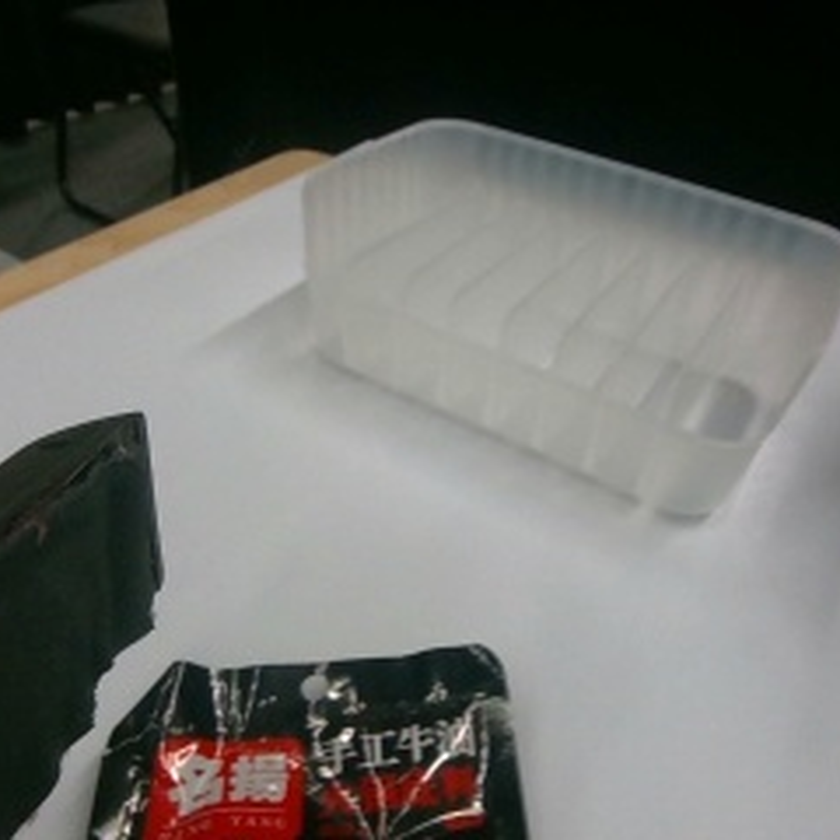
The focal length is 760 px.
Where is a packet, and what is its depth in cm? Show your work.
Location: (358, 747)
Endpoints: (110, 741), (512, 741)
Apparent span = 512 − 110 = 402 px
True span ≈ 11.6 cm
Depth = focal length × true span / apparent span = 760 × 11.6 / 402 = 21.9 cm
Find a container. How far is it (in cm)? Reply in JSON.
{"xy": [586, 302], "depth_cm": 41.8}
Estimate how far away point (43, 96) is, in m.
2.23
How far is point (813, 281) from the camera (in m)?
0.36
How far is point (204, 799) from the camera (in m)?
0.21
